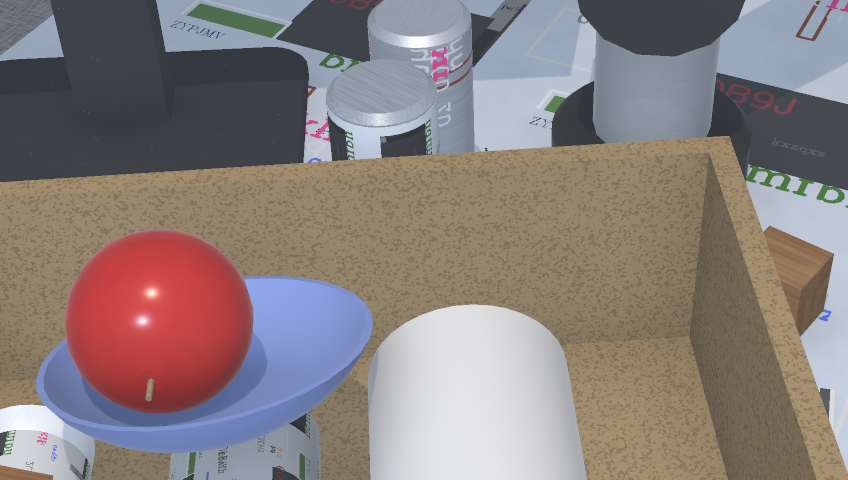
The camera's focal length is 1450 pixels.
By how much does the camera's distance to point (609, 260) exceed its distance to point (551, 379) (inches)? Roughly is fine. Leave out the unit. 4
What is the distance between the camera and point (118, 301) (inches)? Roughly is fine. Leave out the unit. 22
Report the depth value at point (387, 76). I need it in inches. Roughly is fine. Leave out the unit. 27
